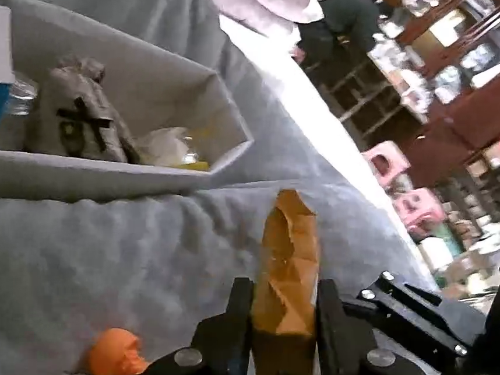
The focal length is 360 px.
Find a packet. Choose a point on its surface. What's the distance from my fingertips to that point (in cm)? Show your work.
Where the fingertips would meet: pixel (279, 290), depth ≈ 13.1 cm
Packet: pixel (285, 265), depth ≈ 11.2 cm
Forward = object depth - fingertip depth = 11.2 - 13.1 = -1.9 cm
Right of the fingertips ≈ 0.2 cm
Down from the fingertips ≈ -1.3 cm
Distance = sqrt(forward^2 + right^2 + down^2) = sqrt((-1.9)^2 + 0.2^2 + (-1.3)^2) = 2.3 cm
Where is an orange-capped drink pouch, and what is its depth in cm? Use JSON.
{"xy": [116, 358], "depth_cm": 15.7}
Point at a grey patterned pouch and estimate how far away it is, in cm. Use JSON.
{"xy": [78, 115], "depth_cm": 21.5}
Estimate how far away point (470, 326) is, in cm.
17.6
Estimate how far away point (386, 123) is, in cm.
275.5
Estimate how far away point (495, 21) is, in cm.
234.0
